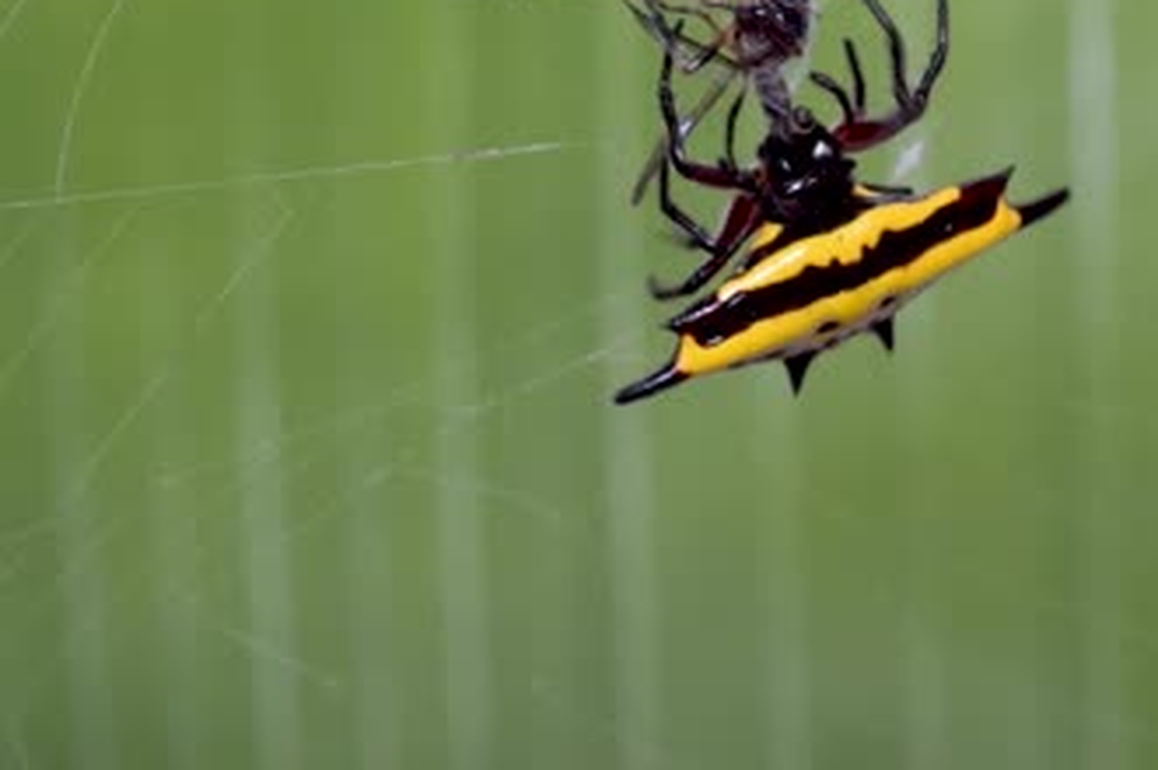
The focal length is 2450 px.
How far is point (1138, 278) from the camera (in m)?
0.093
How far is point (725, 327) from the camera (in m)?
0.062
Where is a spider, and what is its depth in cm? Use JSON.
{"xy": [837, 278], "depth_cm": 6.2}
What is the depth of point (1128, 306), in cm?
9.3
